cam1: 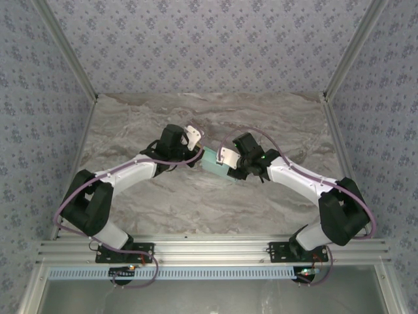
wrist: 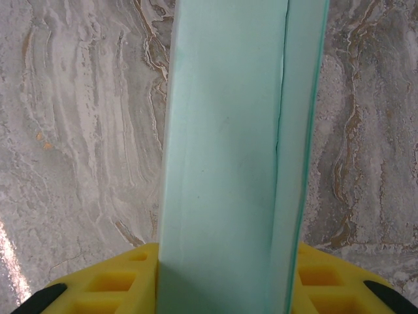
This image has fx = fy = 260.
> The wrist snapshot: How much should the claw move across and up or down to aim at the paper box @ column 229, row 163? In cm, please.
Right 0.5 cm, up 3.8 cm.
